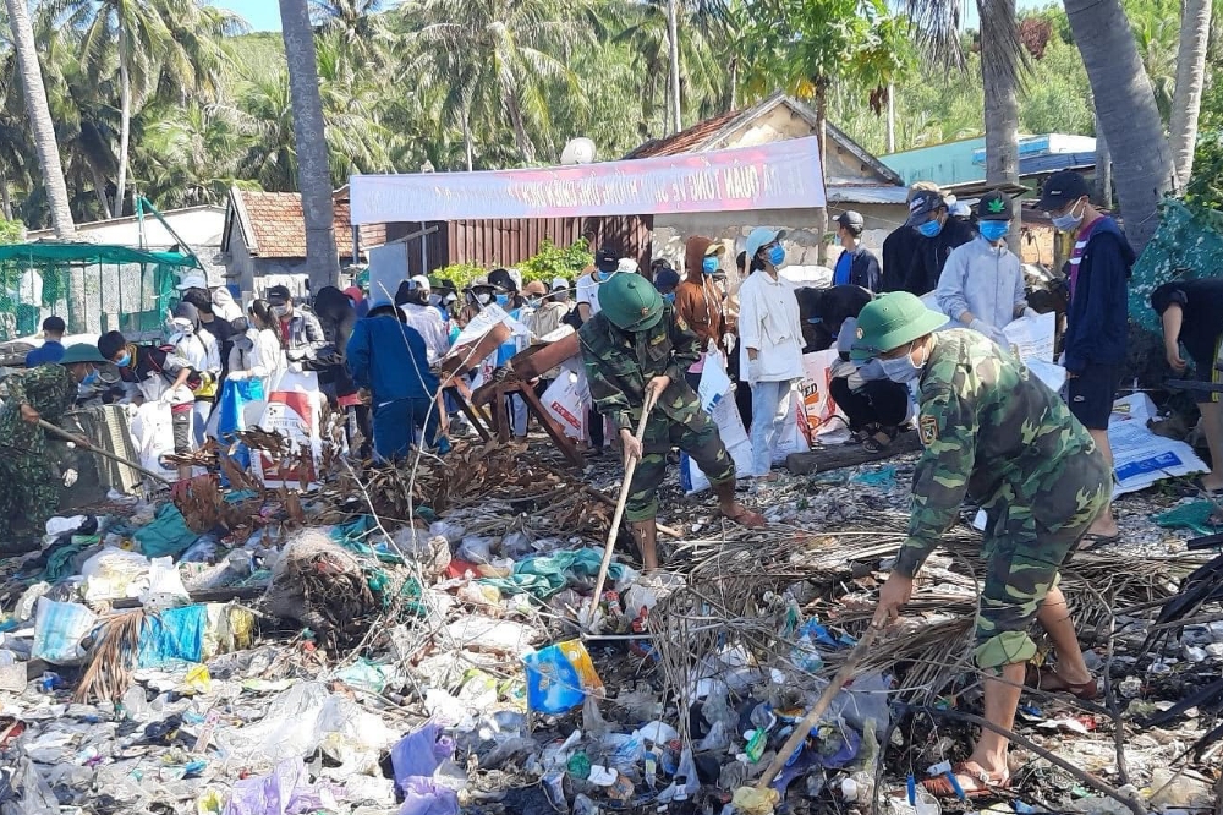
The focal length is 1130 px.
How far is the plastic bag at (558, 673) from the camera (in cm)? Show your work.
Edges: (525, 680), (601, 680)
Physical size ≈ 29.8 cm
Apparent size = 601 - 525 = 76 px
Distance = focal length × physical size / apparent size = 1130 × 29.8 / 76 = 443.1 cm
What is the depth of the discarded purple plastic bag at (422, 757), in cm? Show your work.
Edges: (392, 773), (452, 739)
Physical size ≈ 25.2 cm
Apparent size = √((452 - 392)² + (773 - 739)²) = 69 px
Distance = focal length × physical size / apparent size = 1130 × 25.2 / 69 = 412.7 cm
